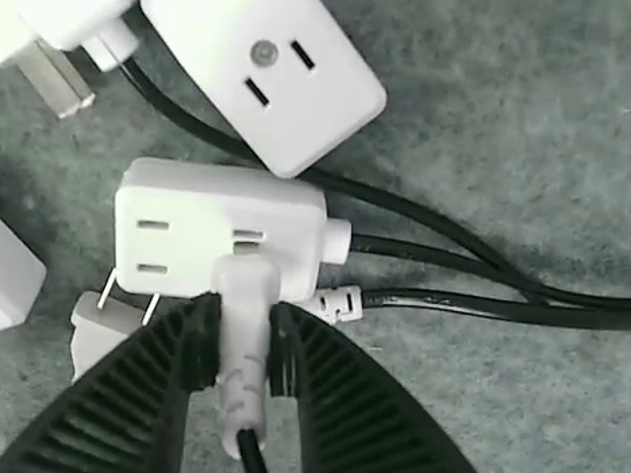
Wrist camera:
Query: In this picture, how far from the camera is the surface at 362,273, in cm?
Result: roughly 16.3 centimetres
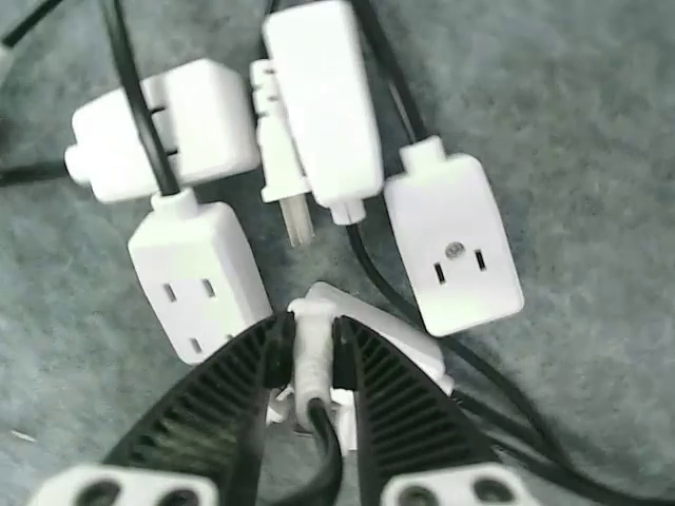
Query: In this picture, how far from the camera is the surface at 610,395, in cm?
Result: roughly 16.1 centimetres
